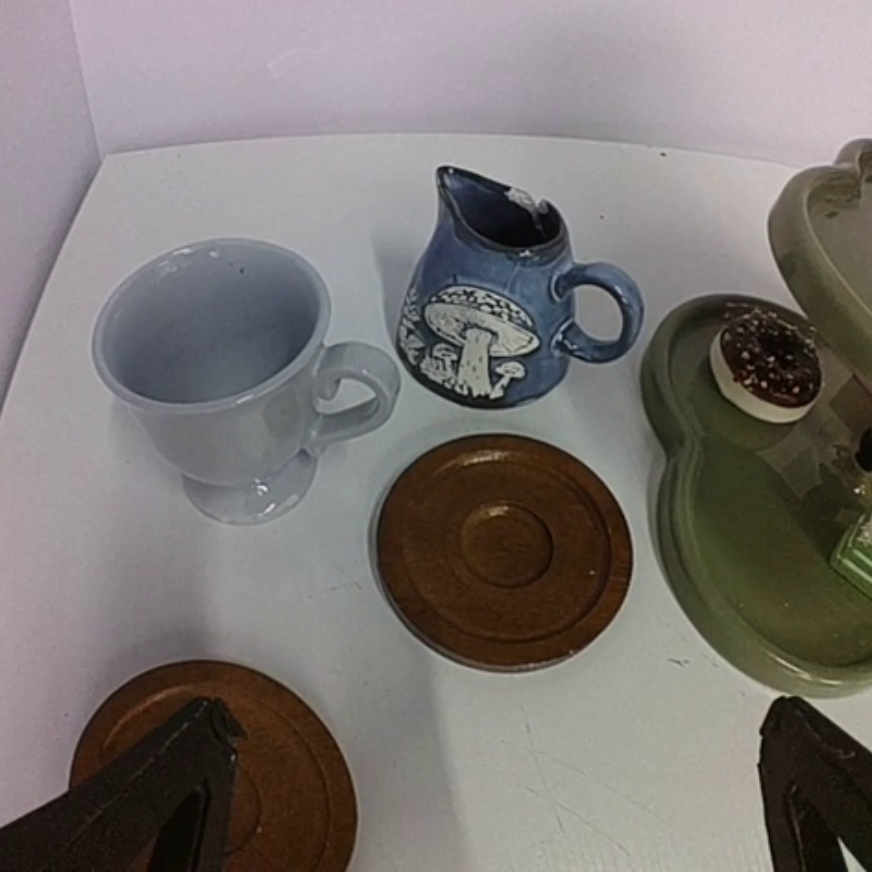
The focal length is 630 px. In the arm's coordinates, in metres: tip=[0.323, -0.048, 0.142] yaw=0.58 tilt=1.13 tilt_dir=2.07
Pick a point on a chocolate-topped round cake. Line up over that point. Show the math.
Chocolate-topped round cake: pixel (763, 359)
Going straight down, the gripper lands at: (437, 802)
Gap right in the picture: about 0.162 m
Gap up in the picture: about 0.211 m
Picture right, in the arm's axes = (cos(yaw), sin(yaw)) = (cos(0.58), sin(0.58)) = (0.836, 0.548)
Picture up, in the arm's axes = (-sin(yaw), cos(yaw)) = (-0.548, 0.836)
Move = gap right * picture right + gap up * picture up = 0.162 * (0.836, 0.548) + 0.211 * (-0.548, 0.836) = (0.020, 0.265) m
New position = tip + move = (0.323, -0.048) + (0.020, 0.265) = (0.343, 0.217) m
Length of the move = sqrt(0.020^2 + 0.265^2) = 0.266 m
Lined up already (within 0.02 m)? 0.266 >= 0.02, so no
